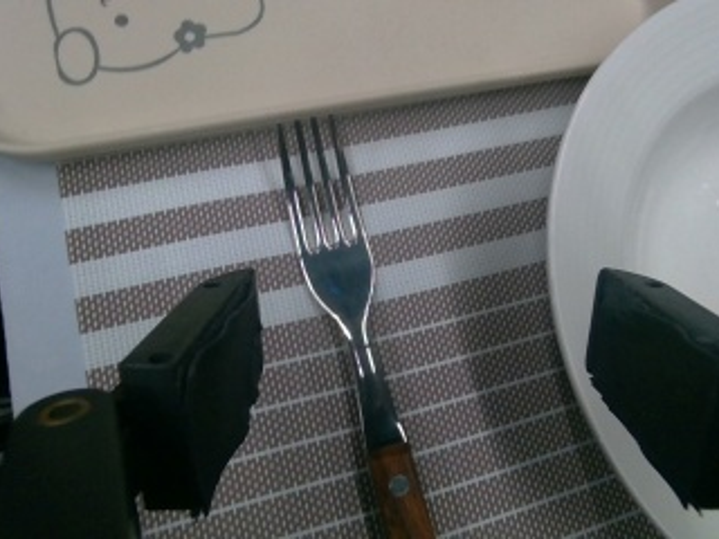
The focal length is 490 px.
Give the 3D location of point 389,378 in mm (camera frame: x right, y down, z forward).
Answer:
(10, 36, 160)

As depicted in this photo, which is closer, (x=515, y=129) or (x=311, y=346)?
(x=311, y=346)

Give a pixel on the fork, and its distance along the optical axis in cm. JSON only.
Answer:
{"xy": [356, 304], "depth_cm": 16.1}

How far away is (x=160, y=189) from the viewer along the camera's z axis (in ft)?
0.541

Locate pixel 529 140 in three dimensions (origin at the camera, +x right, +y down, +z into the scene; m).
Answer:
(0.065, -0.049, 0.183)

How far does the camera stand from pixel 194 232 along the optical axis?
0.163 m

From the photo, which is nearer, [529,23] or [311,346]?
[311,346]

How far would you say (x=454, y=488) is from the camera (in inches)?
6.07

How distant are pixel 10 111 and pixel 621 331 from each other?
7.48 inches

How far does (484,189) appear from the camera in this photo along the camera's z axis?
176 millimetres

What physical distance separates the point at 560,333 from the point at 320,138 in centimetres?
10.3

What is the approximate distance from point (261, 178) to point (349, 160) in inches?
1.22

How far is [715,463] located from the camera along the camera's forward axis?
6.8 cm

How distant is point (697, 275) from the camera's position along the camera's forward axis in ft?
0.556

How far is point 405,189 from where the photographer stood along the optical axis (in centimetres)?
17.3

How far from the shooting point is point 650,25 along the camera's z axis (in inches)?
6.05

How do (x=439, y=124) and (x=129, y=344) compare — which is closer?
(x=129, y=344)

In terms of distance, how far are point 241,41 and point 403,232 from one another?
90mm
